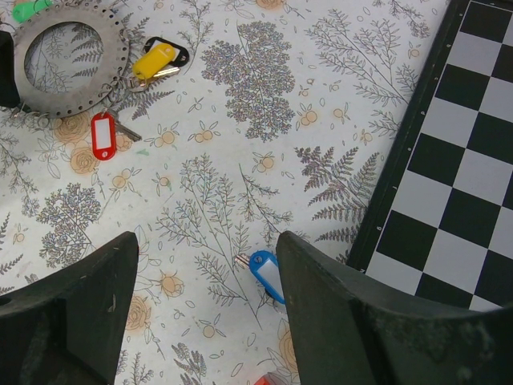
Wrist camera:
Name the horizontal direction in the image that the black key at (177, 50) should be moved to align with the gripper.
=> right
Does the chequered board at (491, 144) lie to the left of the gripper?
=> nope
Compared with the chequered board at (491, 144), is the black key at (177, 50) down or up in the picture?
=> up
